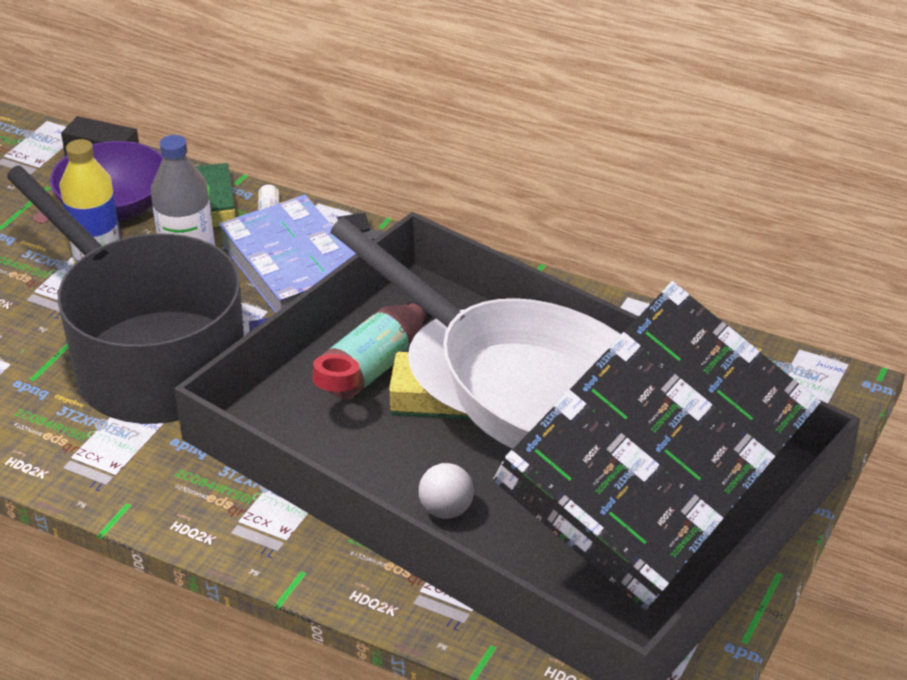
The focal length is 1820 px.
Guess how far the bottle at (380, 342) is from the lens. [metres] 2.02 metres
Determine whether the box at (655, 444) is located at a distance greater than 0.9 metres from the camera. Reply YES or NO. YES
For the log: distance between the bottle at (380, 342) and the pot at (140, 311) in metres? 0.31 metres
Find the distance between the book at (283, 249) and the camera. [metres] 2.19 metres
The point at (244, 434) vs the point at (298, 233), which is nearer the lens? The point at (244, 434)
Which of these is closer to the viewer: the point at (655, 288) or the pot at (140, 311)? The pot at (140, 311)
